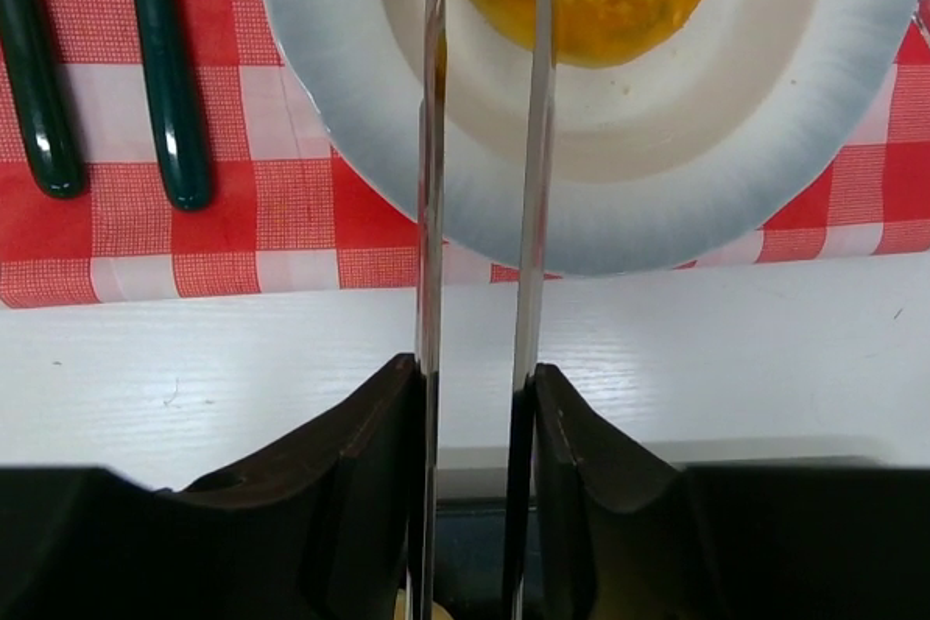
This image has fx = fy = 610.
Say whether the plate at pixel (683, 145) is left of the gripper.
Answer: No
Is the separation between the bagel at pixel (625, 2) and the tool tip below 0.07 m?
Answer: No
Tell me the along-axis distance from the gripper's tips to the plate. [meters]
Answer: 0.099 m
